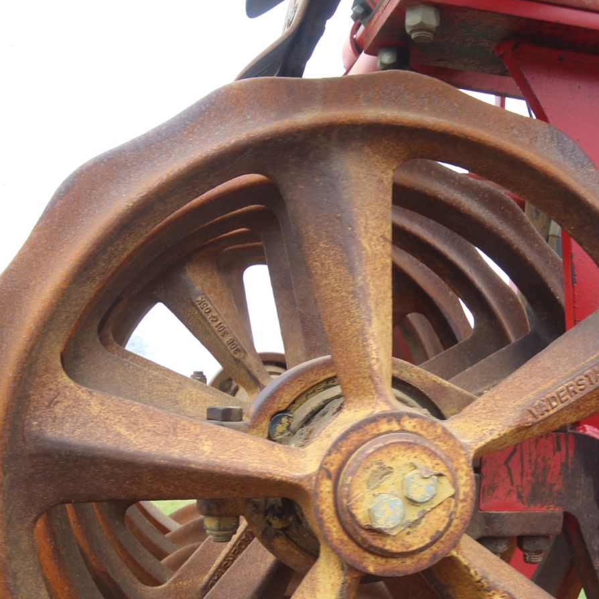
Prompt: I'm curious how long the cast iron wheel spoke seen at (145, 453) is. Answer in cm. Leave out the unit.
Response: 18.8

Prompt: Can you estimate how wide the wheel hub seen at (393, 494) actually is in cm? Leave out the unit.
Response: 10.5

Prompt: Need depth of the wheel hub seen at (393, 494) from the camera. Answer in cm. Leave out the unit.
Response: 73.6

Prompt: How wide must the gripper open to fit around the cast iron wheel spoke seen at (145, 453) in cm? Leave out the unit.
Response: 5.9

Prompt: What is the depth value of the cast iron wheel spoke seen at (145, 453) in cm? Leave out the unit.
Response: 72.8

Prompt: Distance, the cast iron wheel spoke seen at (145, 453) to the wheel hub seen at (393, 494) in cm? Leave out the unit.
Response: 16.3

